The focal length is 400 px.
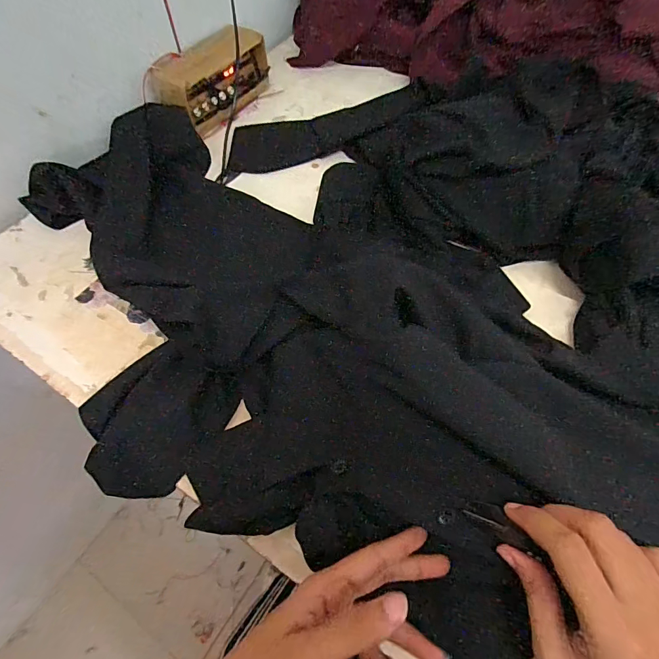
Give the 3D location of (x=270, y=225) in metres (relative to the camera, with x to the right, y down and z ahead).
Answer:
(-0.072, -0.125, 0.484)

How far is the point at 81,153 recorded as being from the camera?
54.4cm

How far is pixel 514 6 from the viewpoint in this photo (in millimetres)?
619

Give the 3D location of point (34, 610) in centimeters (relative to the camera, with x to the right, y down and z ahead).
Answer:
(-71.7, 68.2, 97.5)

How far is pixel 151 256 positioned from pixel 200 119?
28.3 centimetres

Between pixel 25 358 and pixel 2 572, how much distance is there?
80.4 cm

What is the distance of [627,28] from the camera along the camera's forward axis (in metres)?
0.565

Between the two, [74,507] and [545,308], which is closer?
[545,308]

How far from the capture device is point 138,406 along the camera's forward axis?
0.383 m

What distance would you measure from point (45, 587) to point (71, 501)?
21.4 cm

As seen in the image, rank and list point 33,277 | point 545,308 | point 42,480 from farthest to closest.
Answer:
point 42,480, point 33,277, point 545,308

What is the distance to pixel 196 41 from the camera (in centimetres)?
61.3

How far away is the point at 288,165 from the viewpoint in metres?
0.580

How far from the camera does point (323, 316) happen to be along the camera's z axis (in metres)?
0.388

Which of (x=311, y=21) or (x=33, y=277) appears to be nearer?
(x=33, y=277)

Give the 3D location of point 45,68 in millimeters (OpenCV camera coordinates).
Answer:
(-338, -311, 479)

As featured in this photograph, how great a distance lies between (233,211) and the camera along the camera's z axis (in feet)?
1.643

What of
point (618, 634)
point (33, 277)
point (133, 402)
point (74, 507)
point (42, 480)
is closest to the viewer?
point (618, 634)

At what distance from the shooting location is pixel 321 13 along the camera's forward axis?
0.656 meters

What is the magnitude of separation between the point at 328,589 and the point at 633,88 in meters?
0.722

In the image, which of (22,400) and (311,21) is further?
(22,400)

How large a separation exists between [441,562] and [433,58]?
662mm

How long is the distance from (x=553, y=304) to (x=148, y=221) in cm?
46.4
